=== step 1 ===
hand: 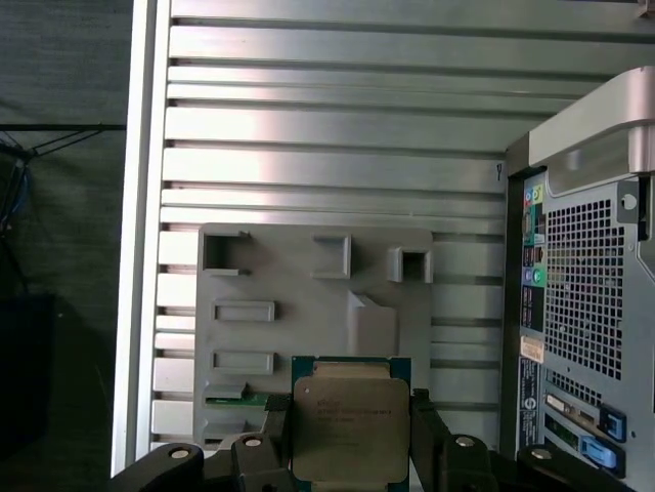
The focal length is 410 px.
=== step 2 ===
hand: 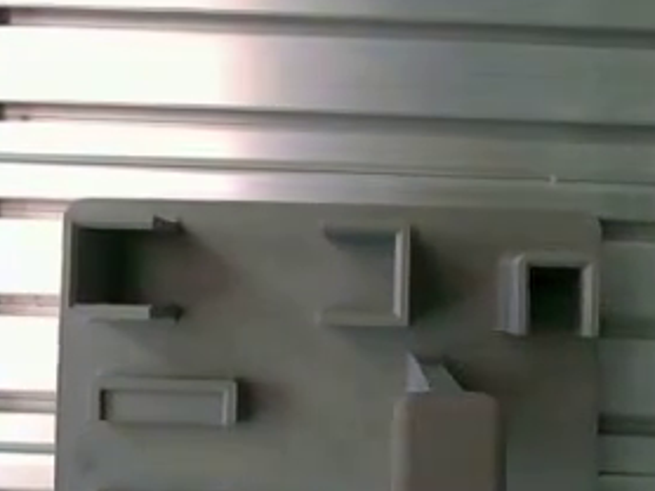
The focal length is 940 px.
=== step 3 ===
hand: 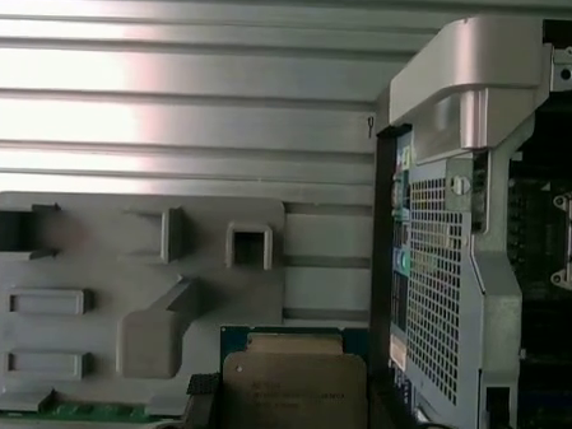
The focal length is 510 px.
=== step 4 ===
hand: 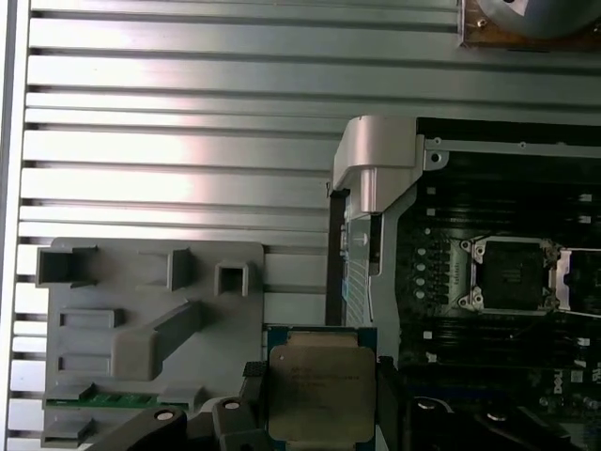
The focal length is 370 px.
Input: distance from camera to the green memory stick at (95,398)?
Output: It's about 14.1 inches away.
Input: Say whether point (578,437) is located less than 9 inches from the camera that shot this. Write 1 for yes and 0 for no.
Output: 0
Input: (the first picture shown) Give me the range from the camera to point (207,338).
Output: It's 14.8 inches away.
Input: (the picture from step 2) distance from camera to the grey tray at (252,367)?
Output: Its depth is about 14.9 inches.
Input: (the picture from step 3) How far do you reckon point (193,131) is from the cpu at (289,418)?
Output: I get 10.7 inches.
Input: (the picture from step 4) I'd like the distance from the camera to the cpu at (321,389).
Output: 5.8 inches.
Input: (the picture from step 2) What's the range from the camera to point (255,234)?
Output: Roughly 15.1 inches from the viewpoint.
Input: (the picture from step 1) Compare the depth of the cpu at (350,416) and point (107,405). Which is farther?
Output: point (107,405)
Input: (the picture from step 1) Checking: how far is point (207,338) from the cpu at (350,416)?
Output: About 10.1 inches.
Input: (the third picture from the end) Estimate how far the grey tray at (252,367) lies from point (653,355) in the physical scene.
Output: Best guess: 6.4 inches.
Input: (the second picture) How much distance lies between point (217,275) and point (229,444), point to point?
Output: Around 2.7 inches, point to point.
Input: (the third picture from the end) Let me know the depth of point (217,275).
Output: About 15.1 inches from the camera.
